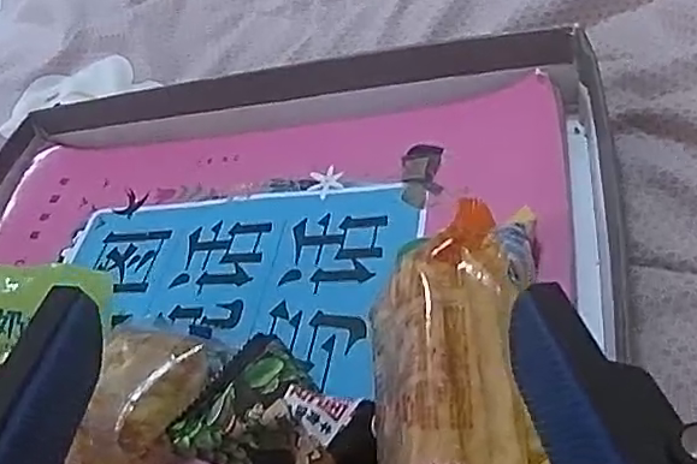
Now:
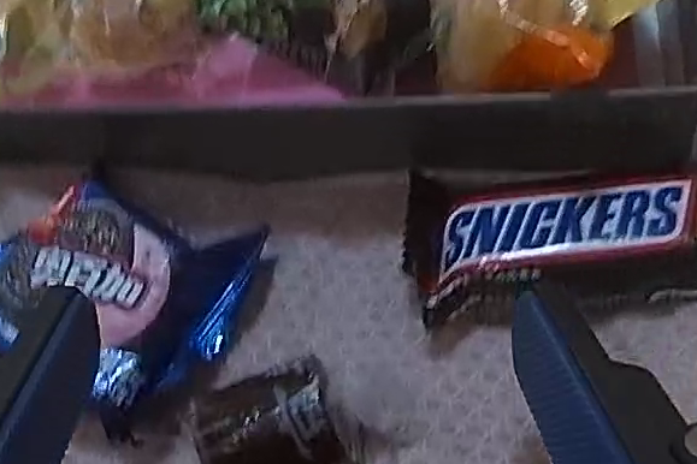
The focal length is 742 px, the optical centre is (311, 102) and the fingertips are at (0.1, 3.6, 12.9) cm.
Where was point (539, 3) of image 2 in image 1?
out of view
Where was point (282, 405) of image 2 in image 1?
out of view
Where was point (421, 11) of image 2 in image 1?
[369, 460]
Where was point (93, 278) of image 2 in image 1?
out of view
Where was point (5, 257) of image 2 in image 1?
out of view
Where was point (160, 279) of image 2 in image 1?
out of view
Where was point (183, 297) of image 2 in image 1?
out of view
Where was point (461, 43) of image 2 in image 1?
out of view
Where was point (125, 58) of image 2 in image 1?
out of view
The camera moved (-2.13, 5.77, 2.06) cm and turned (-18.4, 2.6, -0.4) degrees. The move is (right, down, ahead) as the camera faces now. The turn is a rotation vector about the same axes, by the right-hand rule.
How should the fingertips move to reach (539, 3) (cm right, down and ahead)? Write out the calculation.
Match in image 1: out of view, so can't triangulate
Depth by eye ~ 15.1 cm
Right of the camera ~ 4.9 cm
Down from the camera ~ -2.1 cm
From the fingertips = (right, down, depth) - fingertips = (4.9, -2.1, 15.1) - (0.1, 3.6, 12.9) = (4.8, -5.7, 2.2) cm
If I closed now, would that point be between the fingertips? no
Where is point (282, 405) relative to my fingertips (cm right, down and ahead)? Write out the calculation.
Match in image 1: out of view, so can't triangulate
Depth by eye ~ 13.6 cm
Right of the camera ~ -0.6 cm
Down from the camera ~ 5.9 cm
From the fingertips = (right, down, depth) - fingertips = (-0.6, 5.9, 13.6) - (0.1, 3.6, 12.9) = (-0.7, 2.3, 0.7) cm
If I closed now, would that point be between the fingertips? no
